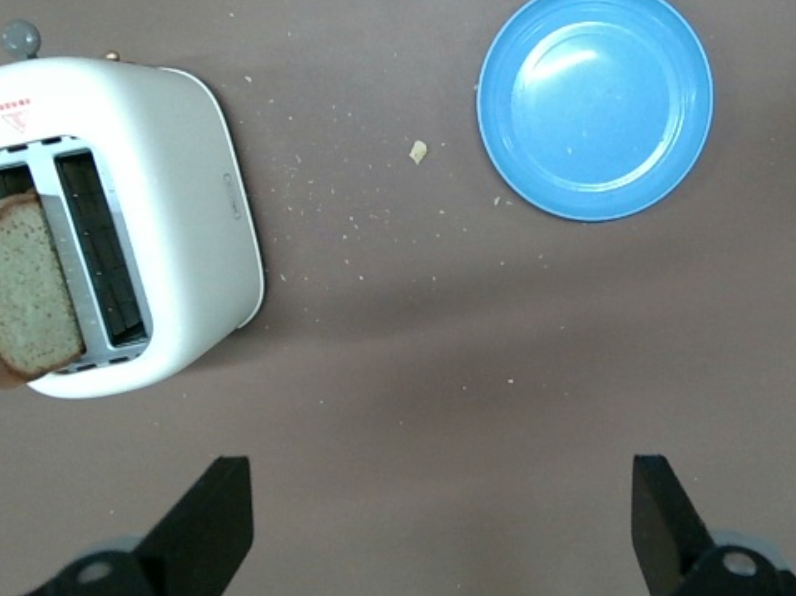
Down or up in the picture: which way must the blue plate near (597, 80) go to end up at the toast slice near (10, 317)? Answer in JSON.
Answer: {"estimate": "down"}
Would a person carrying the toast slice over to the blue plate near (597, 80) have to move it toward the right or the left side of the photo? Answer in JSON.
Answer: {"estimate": "right"}
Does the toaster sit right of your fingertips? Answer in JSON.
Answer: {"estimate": false}
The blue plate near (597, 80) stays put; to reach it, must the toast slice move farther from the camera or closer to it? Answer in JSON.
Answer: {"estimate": "farther"}
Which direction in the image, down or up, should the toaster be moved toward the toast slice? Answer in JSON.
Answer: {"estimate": "down"}
